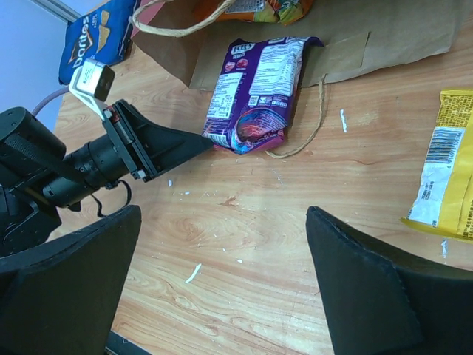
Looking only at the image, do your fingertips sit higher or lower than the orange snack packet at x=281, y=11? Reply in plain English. The fingertips are lower in the image.
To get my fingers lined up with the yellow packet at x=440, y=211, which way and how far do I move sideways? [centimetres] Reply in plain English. Looks like 15.9 cm right.
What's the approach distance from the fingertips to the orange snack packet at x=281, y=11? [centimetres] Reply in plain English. Approx. 28.5 cm.
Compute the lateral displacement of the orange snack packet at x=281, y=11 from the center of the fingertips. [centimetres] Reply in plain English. 6.3 cm right.
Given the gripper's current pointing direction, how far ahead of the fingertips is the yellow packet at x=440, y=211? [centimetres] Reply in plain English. 3.5 cm more.
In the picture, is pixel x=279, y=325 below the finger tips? Yes.
